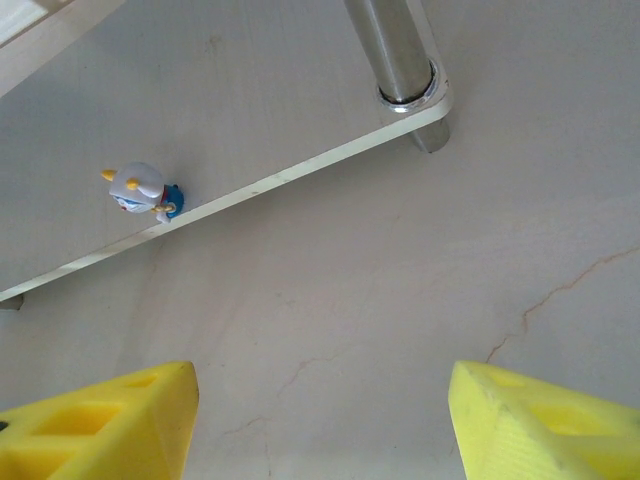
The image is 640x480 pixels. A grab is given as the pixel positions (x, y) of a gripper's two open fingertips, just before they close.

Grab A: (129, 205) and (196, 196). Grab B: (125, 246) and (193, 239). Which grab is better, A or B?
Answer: A

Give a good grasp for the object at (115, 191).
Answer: [[139, 223], [185, 164]]

